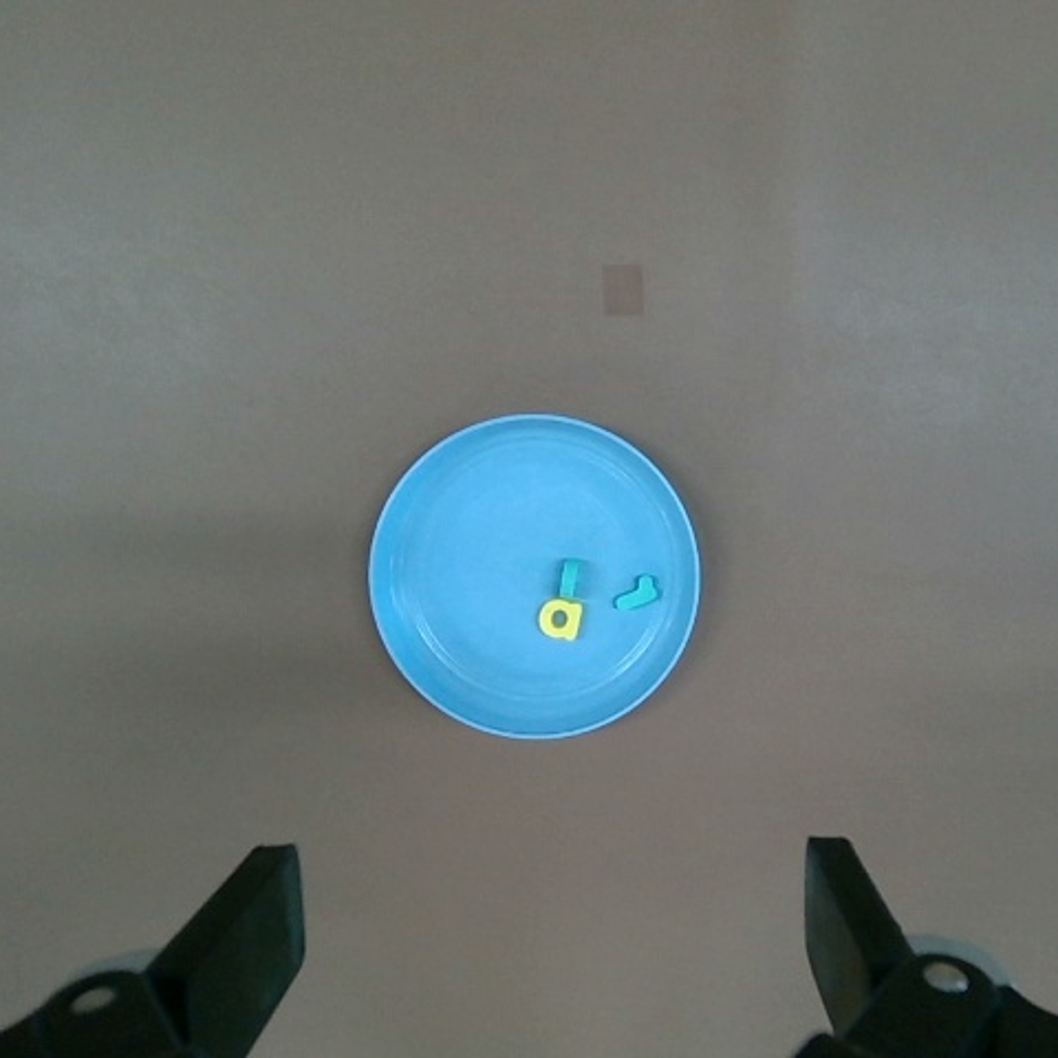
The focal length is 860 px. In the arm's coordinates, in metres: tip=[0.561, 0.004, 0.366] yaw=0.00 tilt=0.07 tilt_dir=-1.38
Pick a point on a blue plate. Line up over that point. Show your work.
Blue plate: at (455, 598)
Spot straight below the gripper: (589, 549)
Offset right in the image ≈ -0.084 m
Offset up in the image ≈ -0.029 m
Image right, in the arm's axes = (cos(yaw), sin(yaw)) = (cos(0.00), sin(0.00)) = (1.000, 0.000)
Image up, in the arm's axes = (-sin(yaw), cos(yaw)) = (0.000, 1.000)
Move = offset right × image right + offset up × image up = -0.084 × (1.000, 0.000) + (-0.029) × (0.000, 1.000) = (-0.084, -0.029) m
New position = tip + move = (0.561, 0.004) + (-0.084, -0.029) = (0.477, -0.025) m
Distance to move = √((-0.084)² + (-0.029)²) = 0.089 m
Lined up to begin with (within 0.02 m)? 0.089 ≥ 0.02, so no
